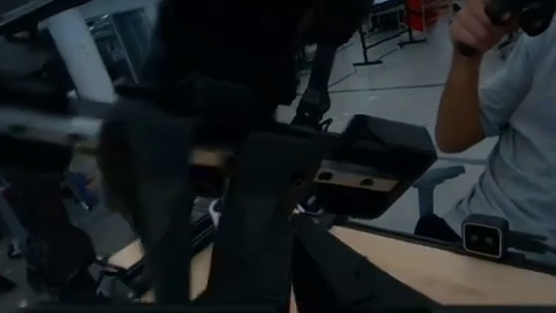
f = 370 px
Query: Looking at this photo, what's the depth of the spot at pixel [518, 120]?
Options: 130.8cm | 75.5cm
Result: 75.5cm
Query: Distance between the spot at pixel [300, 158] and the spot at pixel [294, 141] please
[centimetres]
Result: 0.6cm.
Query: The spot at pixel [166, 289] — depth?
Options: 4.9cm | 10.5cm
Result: 10.5cm
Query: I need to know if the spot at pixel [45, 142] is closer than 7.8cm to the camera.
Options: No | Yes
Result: No
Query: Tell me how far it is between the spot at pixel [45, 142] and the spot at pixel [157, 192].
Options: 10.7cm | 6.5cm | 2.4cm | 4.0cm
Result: 6.5cm
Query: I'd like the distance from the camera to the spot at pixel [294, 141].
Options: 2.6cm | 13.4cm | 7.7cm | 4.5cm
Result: 13.4cm
